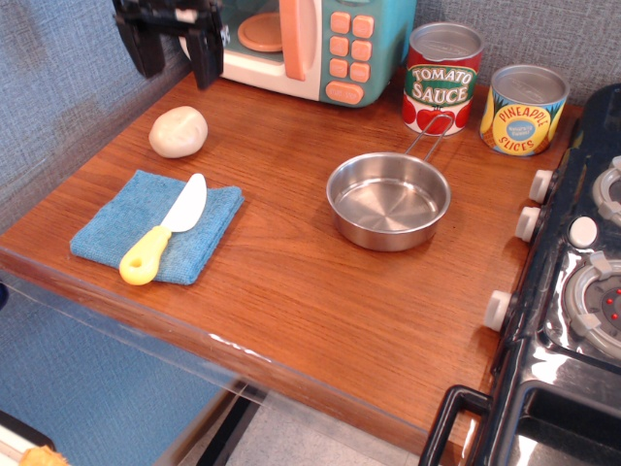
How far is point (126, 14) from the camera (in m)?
0.453
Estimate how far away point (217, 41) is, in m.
0.431
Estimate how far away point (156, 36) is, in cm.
47.8
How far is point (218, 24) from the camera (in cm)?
42.6
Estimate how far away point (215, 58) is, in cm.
46.1
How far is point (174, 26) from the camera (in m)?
0.441
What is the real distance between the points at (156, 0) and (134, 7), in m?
0.040
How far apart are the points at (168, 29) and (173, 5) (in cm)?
2.6
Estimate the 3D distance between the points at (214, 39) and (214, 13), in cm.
1.9
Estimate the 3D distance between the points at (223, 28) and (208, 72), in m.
0.035
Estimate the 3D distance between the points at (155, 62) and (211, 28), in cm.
7.7
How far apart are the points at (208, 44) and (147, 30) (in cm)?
5.9
